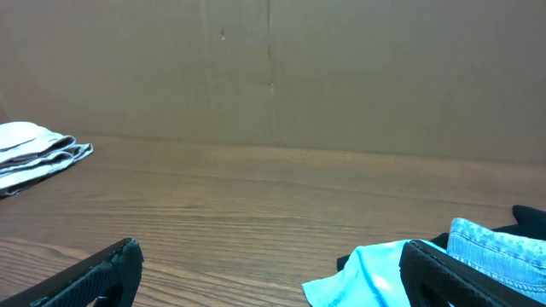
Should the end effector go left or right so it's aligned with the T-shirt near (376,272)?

Right.

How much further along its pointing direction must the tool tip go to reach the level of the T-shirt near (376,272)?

Around 13.6 cm.

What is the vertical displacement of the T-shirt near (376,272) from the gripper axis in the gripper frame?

Down 16.0 cm.

